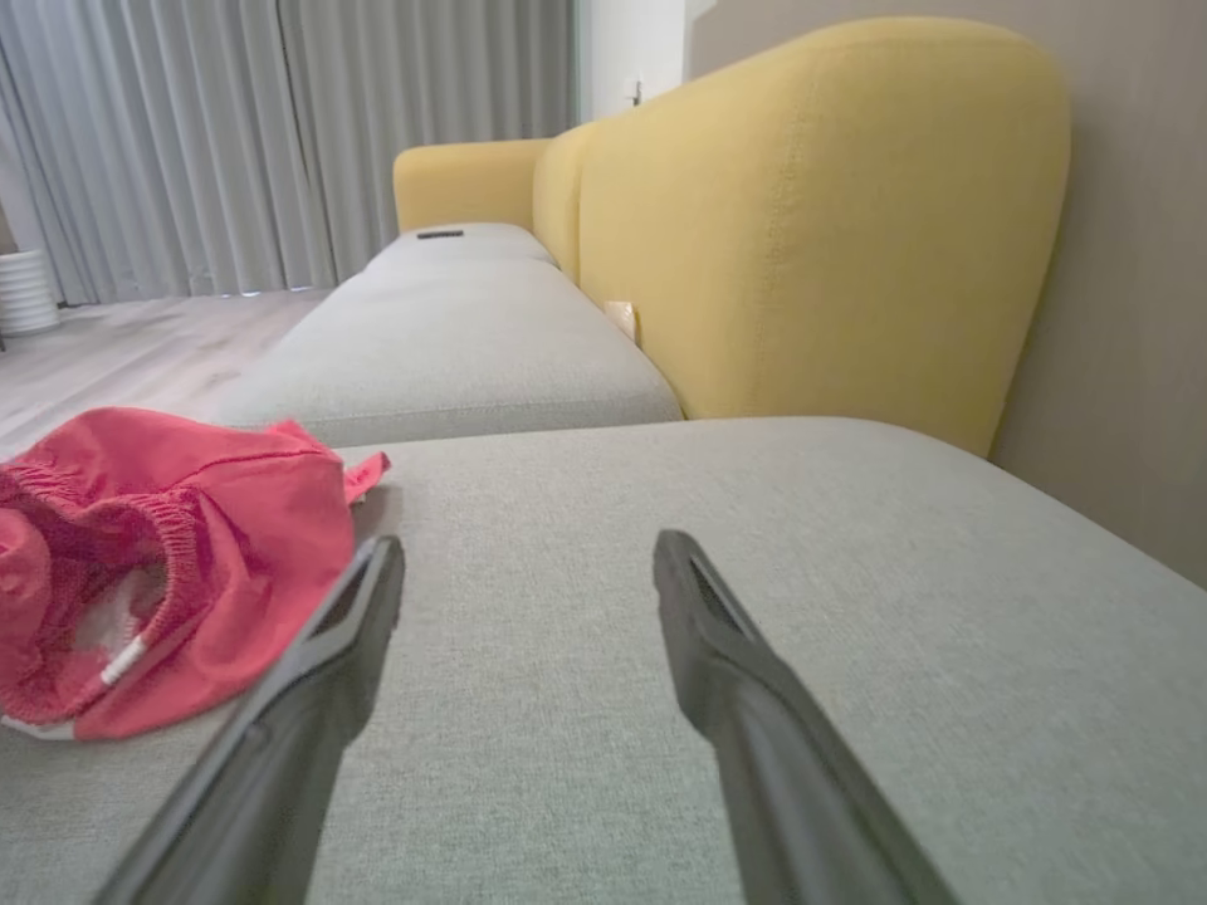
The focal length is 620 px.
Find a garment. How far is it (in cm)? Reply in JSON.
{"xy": [130, 570], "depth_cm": 27.1}
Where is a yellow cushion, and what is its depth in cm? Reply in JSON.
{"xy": [822, 196], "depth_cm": 54.1}
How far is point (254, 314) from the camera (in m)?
3.05
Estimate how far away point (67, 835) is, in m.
0.20
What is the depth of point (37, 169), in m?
3.31
